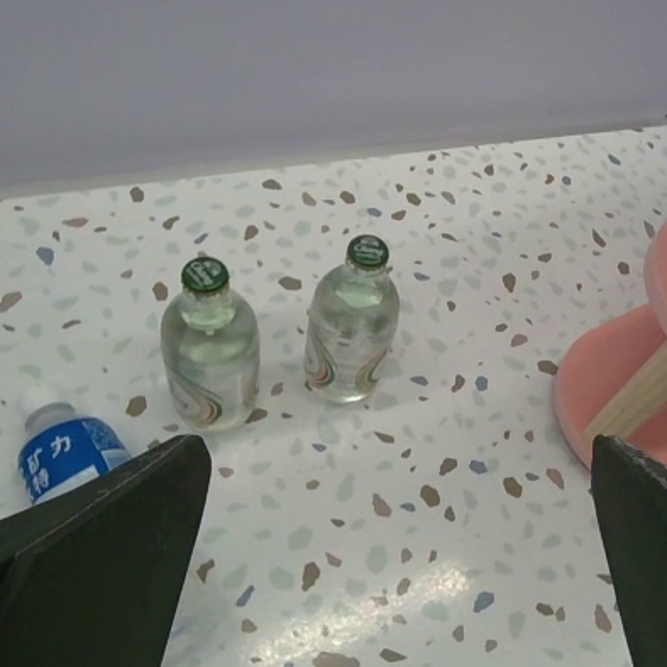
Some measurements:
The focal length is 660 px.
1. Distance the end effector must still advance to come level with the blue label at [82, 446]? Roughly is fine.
0.15 metres.
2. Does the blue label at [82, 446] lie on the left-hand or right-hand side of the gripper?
Left.
